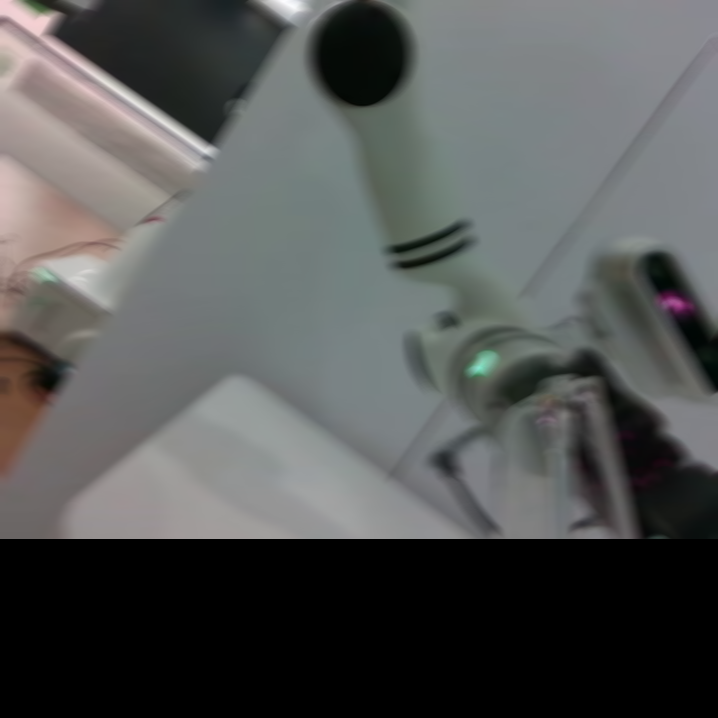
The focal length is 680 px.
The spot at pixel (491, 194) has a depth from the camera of 75.4 centimetres.
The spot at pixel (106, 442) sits 82.4 centimetres from the camera.
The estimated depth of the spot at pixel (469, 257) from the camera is 49.6 centimetres.
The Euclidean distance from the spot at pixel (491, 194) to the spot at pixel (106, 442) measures 54.2 centimetres.
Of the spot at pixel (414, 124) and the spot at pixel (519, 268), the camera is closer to the spot at pixel (414, 124).
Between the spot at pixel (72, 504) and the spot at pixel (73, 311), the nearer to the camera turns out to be the spot at pixel (72, 504).
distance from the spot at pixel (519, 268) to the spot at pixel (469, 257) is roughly 28.3 centimetres
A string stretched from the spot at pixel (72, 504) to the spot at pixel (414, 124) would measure 31.4 centimetres.
